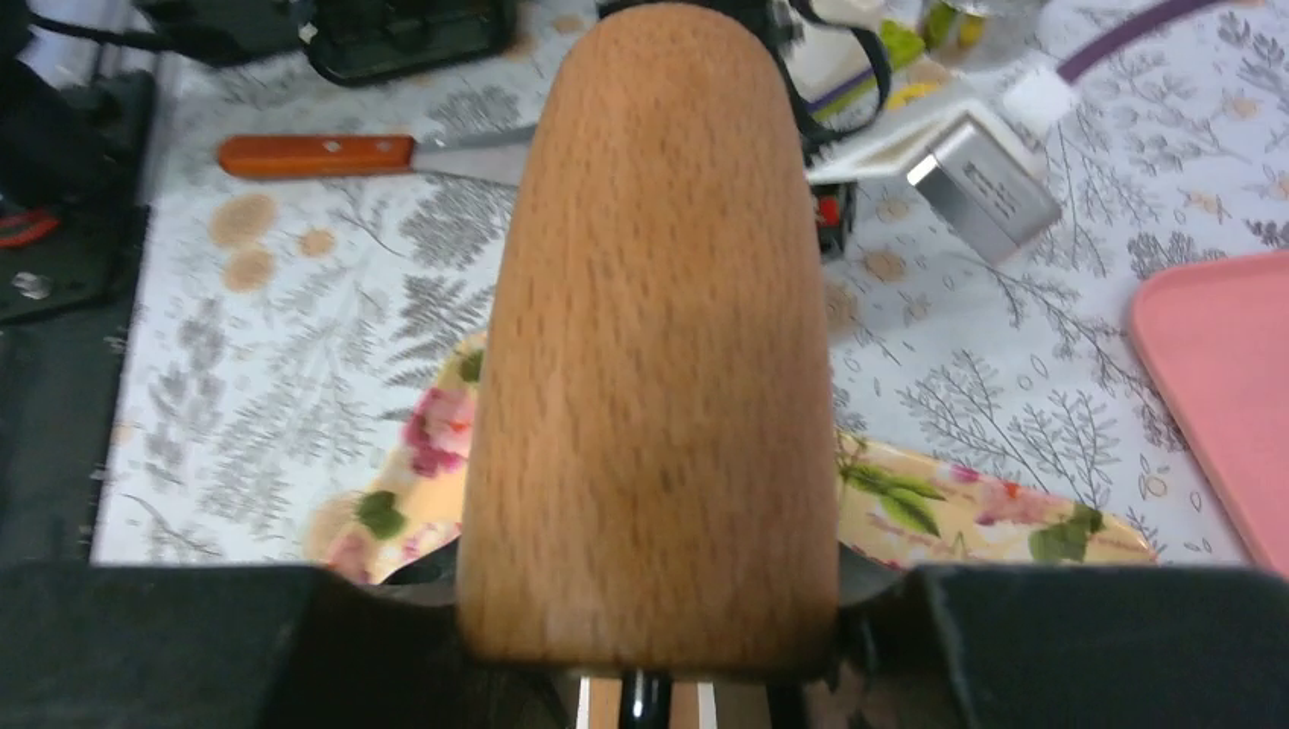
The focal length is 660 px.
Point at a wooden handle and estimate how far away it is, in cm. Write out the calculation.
Location: (262, 158)
Edge pixels: (218, 157), (411, 157)
Size in pixels = 411 − 218 = 193 px
Real size ≈ 11.3 cm
Depth = focal length × real size / size in pixels = 660 × 11.3 / 193 = 38.6 cm
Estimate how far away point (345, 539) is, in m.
0.266
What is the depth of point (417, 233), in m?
0.361
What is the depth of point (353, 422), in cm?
30.7
